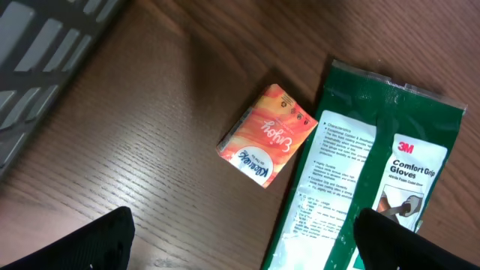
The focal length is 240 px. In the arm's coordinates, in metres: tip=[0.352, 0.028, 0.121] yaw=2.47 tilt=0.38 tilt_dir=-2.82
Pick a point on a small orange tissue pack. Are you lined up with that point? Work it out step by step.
Small orange tissue pack: pixel (265, 137)
Spot straight below the gripper: (209, 151)
Error right in the picture ≈ 0.044 m
Error up in the picture ≈ 0.017 m
Picture right, in the arm's axes = (cos(yaw), sin(yaw)) = (cos(2.47), sin(2.47)) = (-0.783, 0.622)
Picture up, in the arm's axes = (-sin(yaw), cos(yaw)) = (-0.622, -0.783)
Move = error right × picture right + error up × picture up = 0.044 × (-0.783, 0.622) + 0.017 × (-0.622, -0.783) = (-0.045, 0.014) m
Target = tip + move = (0.352, 0.028) + (-0.045, 0.014) = (0.307, 0.042) m
Distance to move = √((-0.045)² + 0.014²) = 0.047 m
Lined up (within 0.02 m)? 0.047 ≥ 0.02, so no
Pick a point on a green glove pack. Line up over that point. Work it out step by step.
Green glove pack: pixel (380, 142)
Spot straight below the gripper: (209, 151)
Error right in the picture ≈ 0.150 m
Error up in the picture ≈ 0.011 m
Picture right, in the arm's axes = (cos(yaw), sin(yaw)) = (cos(2.47), sin(2.47)) = (-0.783, 0.622)
Picture up, in the arm's axes = (-sin(yaw), cos(yaw)) = (-0.622, -0.783)
Move = error right × picture right + error up × picture up = 0.150 × (-0.783, 0.622) + 0.011 × (-0.622, -0.783) = (-0.124, 0.085) m
Target = tip + move = (0.352, 0.028) + (-0.124, 0.085) = (0.228, 0.113) m
Distance to move = √((-0.124)² + 0.085²) = 0.150 m
Lined up before the move (within 0.02 m)? 0.150 ≥ 0.02, so no
